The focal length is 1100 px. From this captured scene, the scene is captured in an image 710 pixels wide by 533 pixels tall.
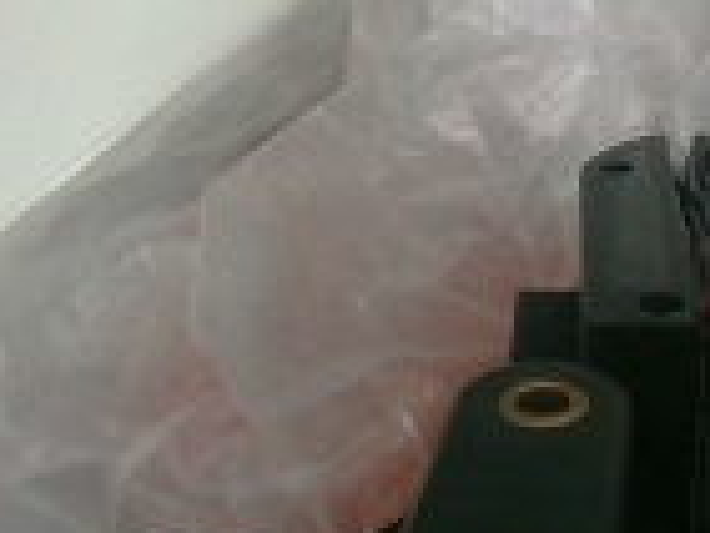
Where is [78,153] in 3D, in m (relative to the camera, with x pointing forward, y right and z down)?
(0.256, -0.059, -0.025)

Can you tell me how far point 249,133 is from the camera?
0.256 meters

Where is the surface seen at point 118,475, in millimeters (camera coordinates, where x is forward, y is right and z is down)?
(208, -40, 36)

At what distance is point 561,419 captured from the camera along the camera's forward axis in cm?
7.3

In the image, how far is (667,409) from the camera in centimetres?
8.1

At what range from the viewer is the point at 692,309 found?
0.266 feet

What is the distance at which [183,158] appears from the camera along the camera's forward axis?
25.4 centimetres

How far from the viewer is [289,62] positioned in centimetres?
26.7

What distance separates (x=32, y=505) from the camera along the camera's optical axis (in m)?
0.208

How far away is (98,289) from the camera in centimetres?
23.0

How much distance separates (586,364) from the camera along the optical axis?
83 mm

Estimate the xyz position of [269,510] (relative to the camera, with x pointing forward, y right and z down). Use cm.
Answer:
(19.5, -1.3, 4.1)
